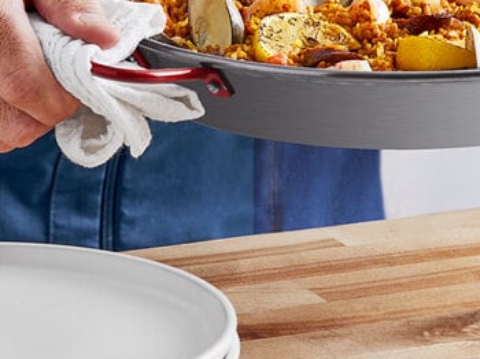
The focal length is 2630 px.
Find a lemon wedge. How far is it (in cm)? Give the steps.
Pixel: (296, 34)
Opposite edges: (253, 37), (353, 36)
Size in pixels = sqrt((353 - 253)**2 + (37 - 36)**2) = 100 px
Real size ~ 5.2 cm
Depth = focal length * real size / size in pixels = 2630 * 5.2 / 100 = 136.8 cm
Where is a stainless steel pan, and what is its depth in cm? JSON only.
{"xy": [417, 93], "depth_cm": 125.8}
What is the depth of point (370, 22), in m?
1.382
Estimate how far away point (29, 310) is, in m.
1.249
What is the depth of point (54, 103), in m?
1.290
